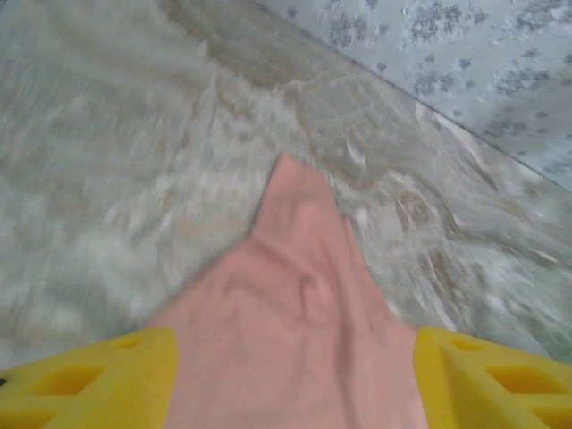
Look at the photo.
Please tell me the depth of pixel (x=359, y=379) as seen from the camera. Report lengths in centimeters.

36.3 centimeters.

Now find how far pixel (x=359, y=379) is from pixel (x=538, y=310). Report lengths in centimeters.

28.3 centimeters.

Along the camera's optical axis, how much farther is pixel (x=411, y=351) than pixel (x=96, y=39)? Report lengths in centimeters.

8.1 centimeters.

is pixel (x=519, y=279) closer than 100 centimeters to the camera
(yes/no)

Yes.

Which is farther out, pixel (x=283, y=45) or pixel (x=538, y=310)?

Pixel (x=538, y=310).

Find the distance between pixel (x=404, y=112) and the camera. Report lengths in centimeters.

41.9 centimeters.

